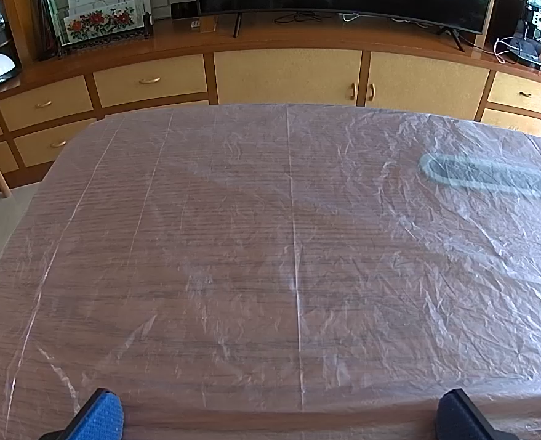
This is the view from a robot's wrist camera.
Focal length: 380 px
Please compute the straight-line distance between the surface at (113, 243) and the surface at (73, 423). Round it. Around 3 inches, point to point.
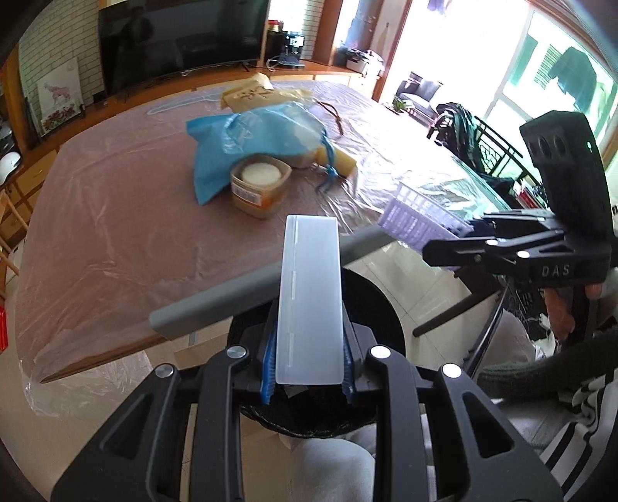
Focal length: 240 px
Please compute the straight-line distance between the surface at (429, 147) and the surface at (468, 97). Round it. Around 110 inches, point to point.
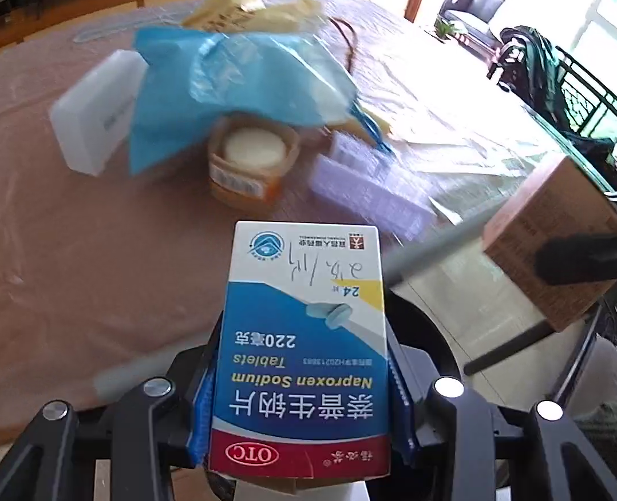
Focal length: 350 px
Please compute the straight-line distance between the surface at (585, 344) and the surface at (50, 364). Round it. Around 52 inches, point to point.
